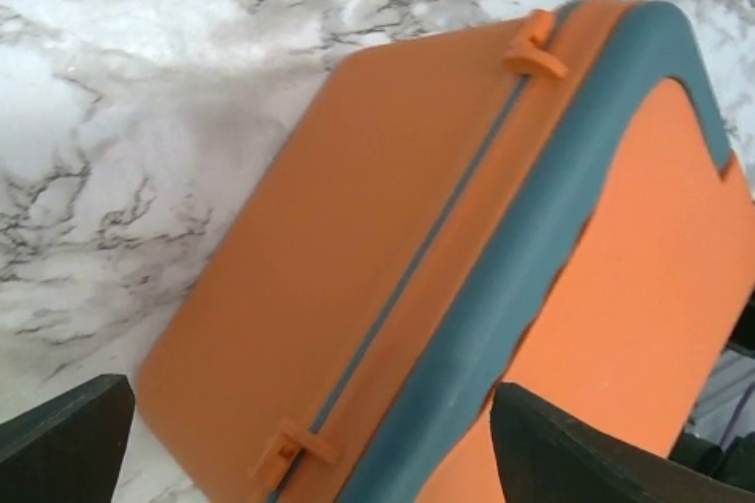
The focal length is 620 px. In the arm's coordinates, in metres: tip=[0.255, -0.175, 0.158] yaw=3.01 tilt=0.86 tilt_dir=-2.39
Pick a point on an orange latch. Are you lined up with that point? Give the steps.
Orange latch: at (525, 57)
Spot straight below the gripper: (114, 296)
Gap right in the picture ≈ 0.087 m
Gap up in the picture ≈ 0.085 m
Picture right, in the arm's axes = (cos(yaw), sin(yaw)) = (cos(3.01), sin(3.01)) = (-0.991, 0.131)
Picture up, in the arm's axes = (-sin(yaw), cos(yaw)) = (-0.131, -0.991)
Move = gap right × picture right + gap up × picture up = 0.087 × (-0.991, 0.131) + 0.085 × (-0.131, -0.991) = (-0.097, -0.073) m
Target = tip + move = (0.255, -0.175) + (-0.097, -0.073) = (0.158, -0.248) m
Length of the move = √((-0.097)² + (-0.073)²) = 0.121 m
Lined up (within 0.02 m)? 0.121 ≥ 0.02, so no
